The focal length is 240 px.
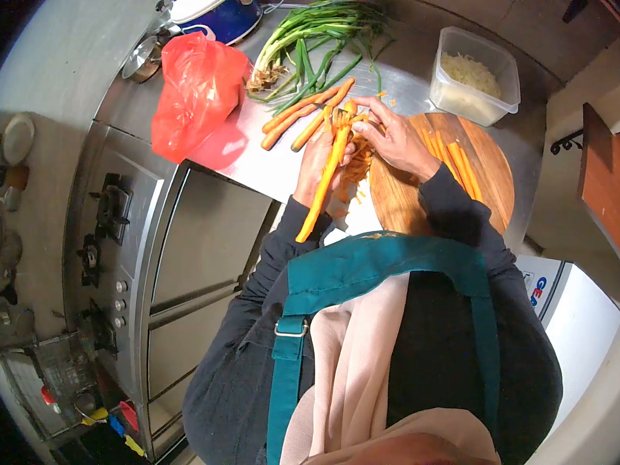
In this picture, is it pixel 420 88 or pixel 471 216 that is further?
pixel 420 88

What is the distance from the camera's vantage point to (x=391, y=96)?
436 millimetres

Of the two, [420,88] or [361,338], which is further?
[420,88]

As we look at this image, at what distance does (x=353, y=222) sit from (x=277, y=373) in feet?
1.076

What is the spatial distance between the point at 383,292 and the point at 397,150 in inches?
7.10

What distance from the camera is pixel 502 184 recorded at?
1.201 feet

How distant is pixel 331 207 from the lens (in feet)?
1.551

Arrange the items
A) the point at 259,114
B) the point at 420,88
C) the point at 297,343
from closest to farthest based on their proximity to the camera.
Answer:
the point at 297,343 → the point at 420,88 → the point at 259,114

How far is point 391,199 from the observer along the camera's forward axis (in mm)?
424

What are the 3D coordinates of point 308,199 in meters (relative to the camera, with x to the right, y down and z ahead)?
(-0.002, -0.044, 0.322)

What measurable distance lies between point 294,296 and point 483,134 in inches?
19.11

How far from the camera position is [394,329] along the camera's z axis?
0.163 metres

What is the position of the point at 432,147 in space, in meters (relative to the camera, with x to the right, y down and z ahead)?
(0.233, -0.166, 0.396)

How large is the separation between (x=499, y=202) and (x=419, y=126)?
0.230 metres

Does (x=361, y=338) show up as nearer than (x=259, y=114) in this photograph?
Yes

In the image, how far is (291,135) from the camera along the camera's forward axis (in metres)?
0.493

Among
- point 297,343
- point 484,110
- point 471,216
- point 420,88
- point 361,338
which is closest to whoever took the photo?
point 361,338

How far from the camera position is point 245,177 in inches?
20.03

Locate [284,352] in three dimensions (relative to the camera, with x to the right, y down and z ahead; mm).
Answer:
(-24, 102, 185)

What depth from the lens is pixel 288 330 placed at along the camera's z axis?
0.660ft

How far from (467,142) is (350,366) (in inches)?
18.37

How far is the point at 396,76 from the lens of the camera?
1.409 ft

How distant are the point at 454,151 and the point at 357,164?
199 millimetres
